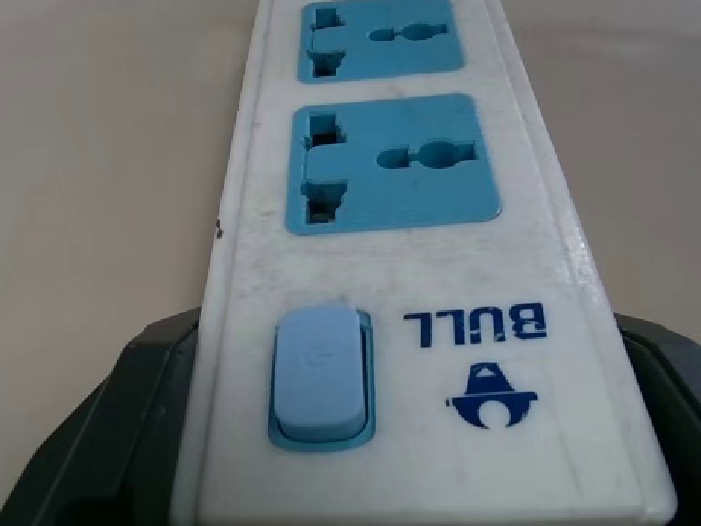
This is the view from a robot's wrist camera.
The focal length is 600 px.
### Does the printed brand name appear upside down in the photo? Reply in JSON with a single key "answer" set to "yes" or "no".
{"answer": "yes"}

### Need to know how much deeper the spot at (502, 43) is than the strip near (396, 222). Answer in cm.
3.1 cm

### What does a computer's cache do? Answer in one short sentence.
It keeps frequently used data close at hand so it can be reached faster.

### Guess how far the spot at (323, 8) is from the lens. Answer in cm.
13.7 cm

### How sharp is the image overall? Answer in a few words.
Slightly soft and grainy

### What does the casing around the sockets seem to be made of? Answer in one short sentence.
It seems to be made of hard plastic.

